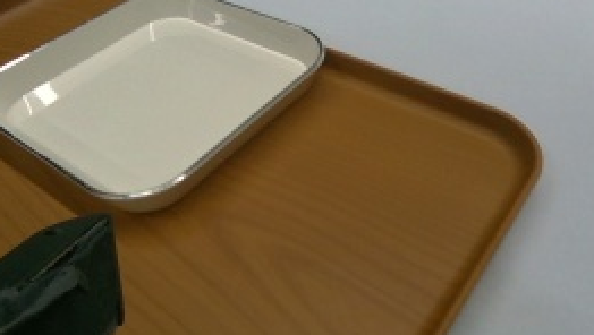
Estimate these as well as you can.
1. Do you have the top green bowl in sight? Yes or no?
no
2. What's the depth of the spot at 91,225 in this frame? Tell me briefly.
Depth: 3.2 inches.
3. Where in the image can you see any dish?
150,91
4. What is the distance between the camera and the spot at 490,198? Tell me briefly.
It's about 8.4 inches away.
